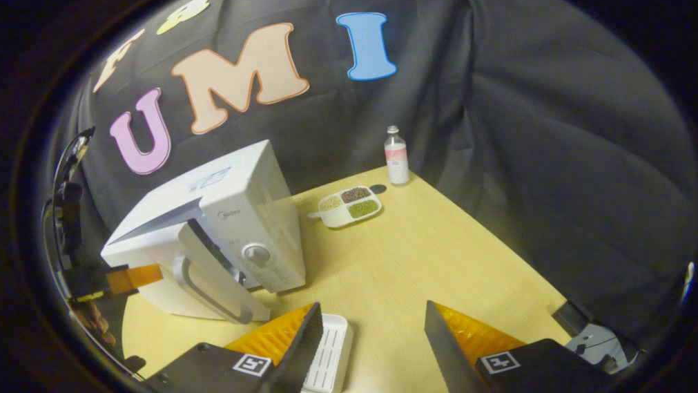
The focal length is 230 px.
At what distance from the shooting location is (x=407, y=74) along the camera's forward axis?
59.2 centimetres

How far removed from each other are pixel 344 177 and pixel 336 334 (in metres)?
0.563

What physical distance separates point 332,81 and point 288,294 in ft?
2.059

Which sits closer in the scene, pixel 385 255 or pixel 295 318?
pixel 295 318

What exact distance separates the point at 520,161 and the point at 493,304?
0.618m

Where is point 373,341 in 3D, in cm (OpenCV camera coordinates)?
(3.0, 24.3, 26.0)

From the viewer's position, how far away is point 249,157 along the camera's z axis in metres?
0.392

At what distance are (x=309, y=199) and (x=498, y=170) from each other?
0.711 meters

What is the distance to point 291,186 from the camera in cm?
70.2

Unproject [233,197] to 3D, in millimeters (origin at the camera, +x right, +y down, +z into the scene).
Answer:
(-153, -1, 262)

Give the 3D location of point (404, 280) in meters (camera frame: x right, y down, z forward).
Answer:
(0.095, 0.165, 0.352)

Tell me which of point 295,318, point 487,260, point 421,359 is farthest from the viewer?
point 487,260

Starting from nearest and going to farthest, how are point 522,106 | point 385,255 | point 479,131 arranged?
point 385,255
point 522,106
point 479,131

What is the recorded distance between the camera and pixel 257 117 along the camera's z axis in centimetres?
56.0

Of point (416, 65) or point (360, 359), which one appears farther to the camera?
point (416, 65)

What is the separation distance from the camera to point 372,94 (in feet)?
2.029

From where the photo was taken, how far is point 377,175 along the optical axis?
0.713 m

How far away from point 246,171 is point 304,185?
1.295 ft

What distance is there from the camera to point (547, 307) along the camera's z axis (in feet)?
0.650

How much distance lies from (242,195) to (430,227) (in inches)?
14.69

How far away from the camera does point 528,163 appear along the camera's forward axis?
57.1 cm

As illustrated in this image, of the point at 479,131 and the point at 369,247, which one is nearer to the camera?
the point at 369,247

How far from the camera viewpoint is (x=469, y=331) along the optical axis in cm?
8.1
